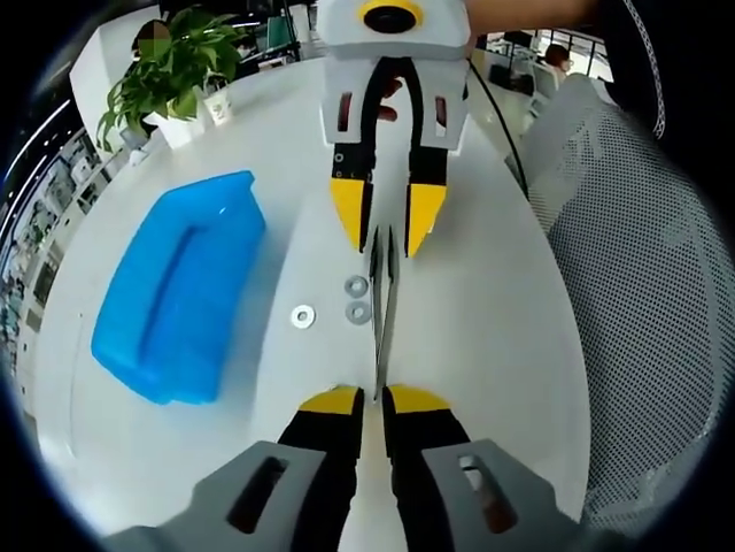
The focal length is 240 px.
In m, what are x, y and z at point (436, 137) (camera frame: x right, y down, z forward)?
(0.036, -0.078, 0.116)

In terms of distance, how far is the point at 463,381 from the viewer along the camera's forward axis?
0.122 m

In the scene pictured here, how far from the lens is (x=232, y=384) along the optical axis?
0.125 m

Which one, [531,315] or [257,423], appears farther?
[531,315]

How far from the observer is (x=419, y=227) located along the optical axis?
0.448ft

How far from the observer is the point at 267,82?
2.141 feet

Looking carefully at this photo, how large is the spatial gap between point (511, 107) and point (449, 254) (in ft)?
11.602

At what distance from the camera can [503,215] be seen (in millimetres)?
187

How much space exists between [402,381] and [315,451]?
0.079 metres

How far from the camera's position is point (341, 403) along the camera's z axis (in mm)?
88

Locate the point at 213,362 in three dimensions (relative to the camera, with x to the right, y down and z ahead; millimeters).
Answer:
(-99, 53, 121)

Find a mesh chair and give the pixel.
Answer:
[643, 288]

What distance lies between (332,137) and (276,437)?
0.576ft

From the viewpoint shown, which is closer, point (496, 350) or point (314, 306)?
point (496, 350)

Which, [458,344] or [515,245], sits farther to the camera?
[515,245]

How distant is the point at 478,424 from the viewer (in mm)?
107

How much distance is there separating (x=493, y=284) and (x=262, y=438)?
0.178 m

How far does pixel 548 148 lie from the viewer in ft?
0.633
